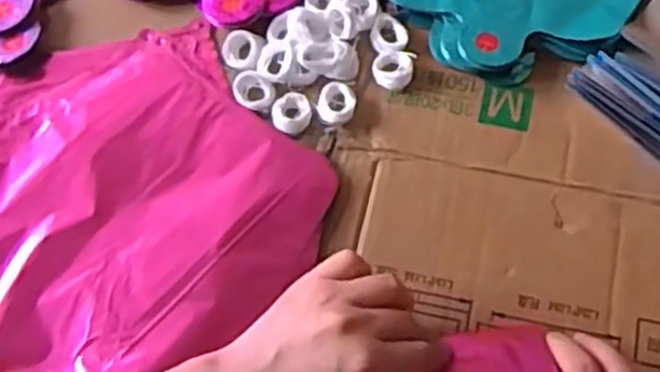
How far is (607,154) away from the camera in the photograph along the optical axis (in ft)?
1.64

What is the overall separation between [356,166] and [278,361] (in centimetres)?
15.0

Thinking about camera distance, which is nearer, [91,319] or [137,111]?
[91,319]

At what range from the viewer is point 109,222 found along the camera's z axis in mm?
503

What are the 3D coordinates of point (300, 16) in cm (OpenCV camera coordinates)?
(-2.0, -11.7, 54.3)

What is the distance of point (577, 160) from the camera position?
1.640 ft

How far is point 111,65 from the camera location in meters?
0.55

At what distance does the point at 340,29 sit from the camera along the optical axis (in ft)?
1.77

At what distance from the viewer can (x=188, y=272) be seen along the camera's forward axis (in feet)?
1.58

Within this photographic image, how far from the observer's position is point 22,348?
478 mm

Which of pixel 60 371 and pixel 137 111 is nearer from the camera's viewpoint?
pixel 60 371

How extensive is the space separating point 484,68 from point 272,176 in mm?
158

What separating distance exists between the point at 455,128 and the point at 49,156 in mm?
263

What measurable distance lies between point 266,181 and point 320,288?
0.10 metres

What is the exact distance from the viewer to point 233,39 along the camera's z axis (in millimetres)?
548

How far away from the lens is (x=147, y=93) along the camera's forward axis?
1.756 feet

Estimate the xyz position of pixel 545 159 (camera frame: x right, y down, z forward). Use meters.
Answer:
(0.140, -0.017, 0.503)

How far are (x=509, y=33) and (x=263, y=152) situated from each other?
0.597ft

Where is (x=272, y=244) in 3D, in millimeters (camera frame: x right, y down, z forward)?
(-35, 35, 486)

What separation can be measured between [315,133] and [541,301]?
18.0cm
